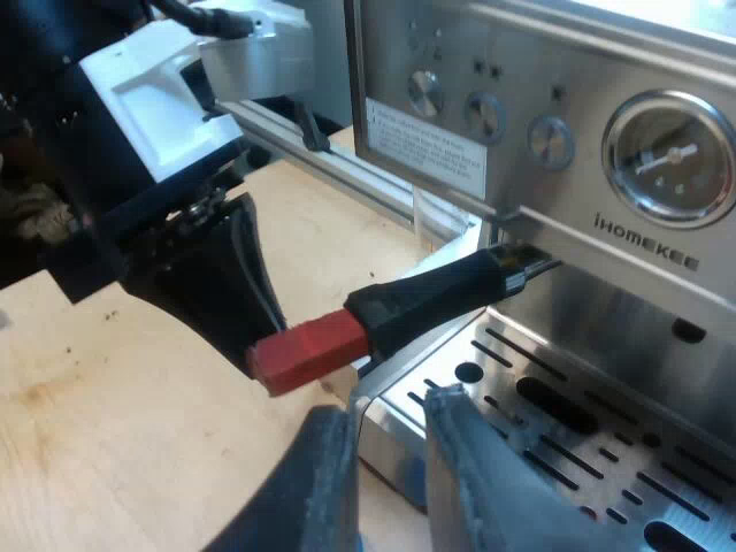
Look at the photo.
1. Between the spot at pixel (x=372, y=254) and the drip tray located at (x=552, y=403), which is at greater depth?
the spot at pixel (x=372, y=254)
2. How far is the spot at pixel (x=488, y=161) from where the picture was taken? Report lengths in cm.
28.5 cm
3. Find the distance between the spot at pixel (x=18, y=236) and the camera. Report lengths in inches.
75.3 in
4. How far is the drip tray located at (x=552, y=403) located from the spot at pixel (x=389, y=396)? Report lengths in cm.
10.2 cm
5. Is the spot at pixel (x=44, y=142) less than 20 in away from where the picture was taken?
yep
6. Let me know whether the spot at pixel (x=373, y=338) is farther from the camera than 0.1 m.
yep
